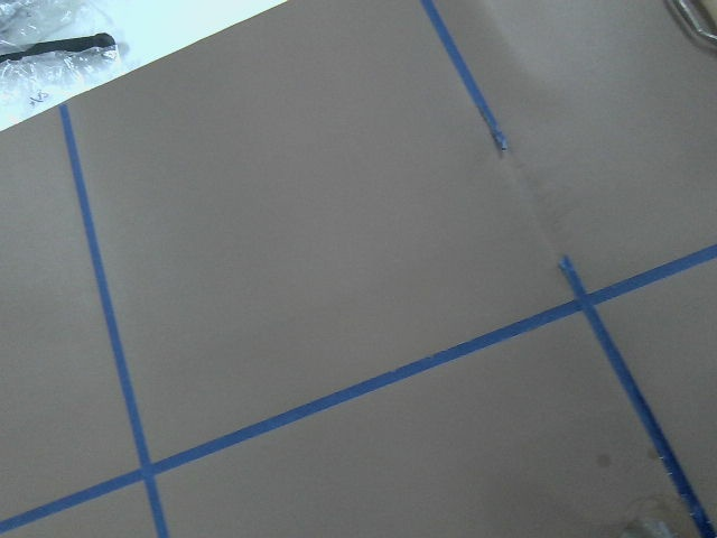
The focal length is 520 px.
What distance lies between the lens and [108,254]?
512 millimetres

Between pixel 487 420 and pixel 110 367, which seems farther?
pixel 110 367

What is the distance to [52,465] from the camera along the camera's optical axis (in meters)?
0.47

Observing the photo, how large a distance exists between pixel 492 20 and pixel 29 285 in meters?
0.52

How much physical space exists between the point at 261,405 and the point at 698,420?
0.34m

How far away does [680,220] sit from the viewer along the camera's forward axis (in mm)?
424

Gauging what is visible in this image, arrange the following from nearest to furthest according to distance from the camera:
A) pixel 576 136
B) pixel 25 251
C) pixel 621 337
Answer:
pixel 621 337 < pixel 576 136 < pixel 25 251

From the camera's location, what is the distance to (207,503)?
440mm

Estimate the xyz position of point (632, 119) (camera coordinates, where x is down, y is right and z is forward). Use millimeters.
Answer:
(-132, 236, 450)

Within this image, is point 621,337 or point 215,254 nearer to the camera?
point 621,337

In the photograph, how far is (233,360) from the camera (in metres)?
0.46

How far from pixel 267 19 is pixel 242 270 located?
0.27m

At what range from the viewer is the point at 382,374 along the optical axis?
0.44 metres

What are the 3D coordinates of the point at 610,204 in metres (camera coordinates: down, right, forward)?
(-0.057, 0.210, 0.437)

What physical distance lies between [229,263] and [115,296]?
11.7cm

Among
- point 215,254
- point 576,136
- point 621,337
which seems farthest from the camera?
point 215,254

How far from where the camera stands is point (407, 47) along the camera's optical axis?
505 mm

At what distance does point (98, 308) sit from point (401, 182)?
1.028 ft

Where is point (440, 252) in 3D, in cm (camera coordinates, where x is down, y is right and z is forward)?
(-1.7, 7.1, 45.3)

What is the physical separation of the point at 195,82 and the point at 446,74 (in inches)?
10.11

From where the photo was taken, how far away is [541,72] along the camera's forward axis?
0.47 metres

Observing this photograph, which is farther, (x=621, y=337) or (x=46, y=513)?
(x=46, y=513)

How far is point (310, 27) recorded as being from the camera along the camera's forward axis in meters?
0.53
